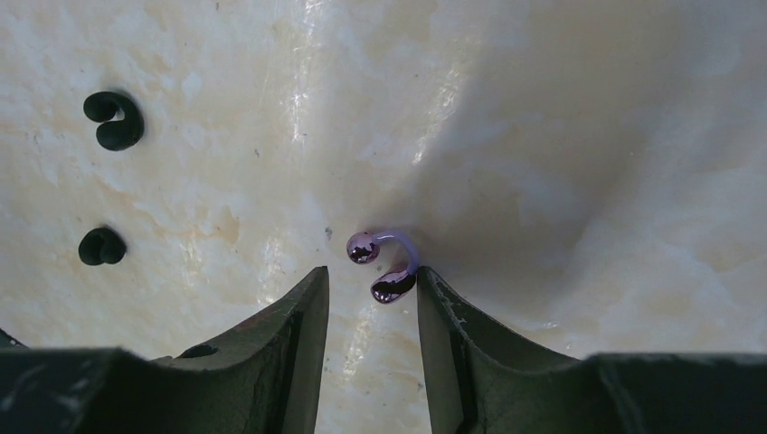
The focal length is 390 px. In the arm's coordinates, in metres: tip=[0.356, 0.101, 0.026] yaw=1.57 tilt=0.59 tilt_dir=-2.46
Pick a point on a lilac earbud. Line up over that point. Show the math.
Lilac earbud: pixel (392, 285)
Spot straight below the gripper: (384, 260)
Offset right in the image: about 0.007 m
Offset up in the image: about -0.006 m
Image right, in the arm's axes = (cos(yaw), sin(yaw)) = (cos(1.57), sin(1.57)) = (0.001, 1.000)
Image up, in the arm's axes = (-sin(yaw), cos(yaw)) = (-1.000, 0.001)
Move = offset right * image right + offset up * image up = 0.007 * (0.001, 1.000) + (-0.006) * (-1.000, 0.001) = (0.006, 0.007) m
Goal = tip + move = (0.356, 0.101) + (0.006, 0.007) = (0.362, 0.108) m
Length of the move = sqrt(0.006^2 + 0.007^2) = 0.009 m
Lined up to begin with (within 0.02 m)? 0.009 < 0.02, so yes
